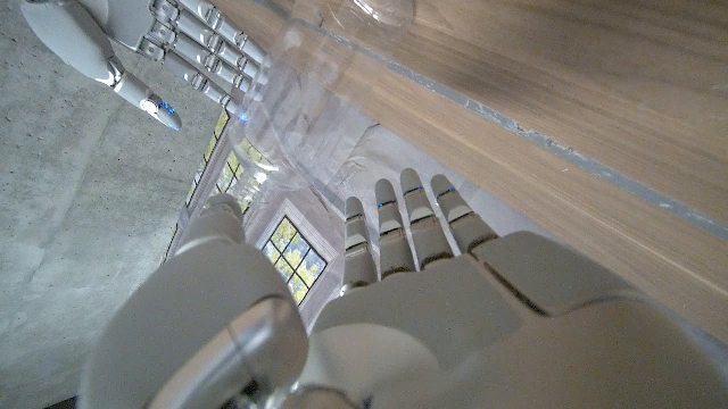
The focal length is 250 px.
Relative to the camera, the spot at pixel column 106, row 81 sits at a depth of 24.1 centimeters.
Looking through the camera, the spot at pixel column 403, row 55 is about 23.6 centimeters away.
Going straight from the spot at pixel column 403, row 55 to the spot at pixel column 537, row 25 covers 12.9 centimeters.
